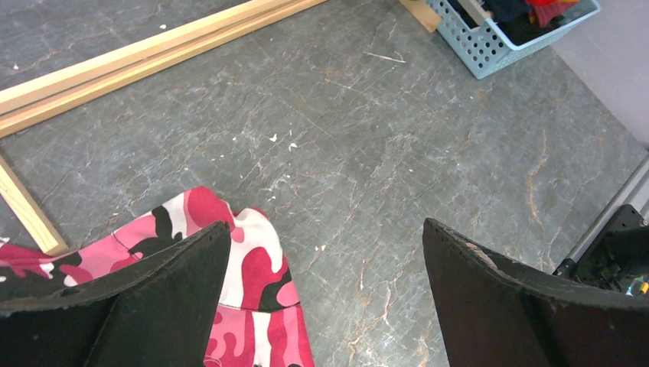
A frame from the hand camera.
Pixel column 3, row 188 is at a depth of 28.5 centimetres.
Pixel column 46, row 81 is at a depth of 30.8 centimetres.
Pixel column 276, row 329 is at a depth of 30.1 centimetres.
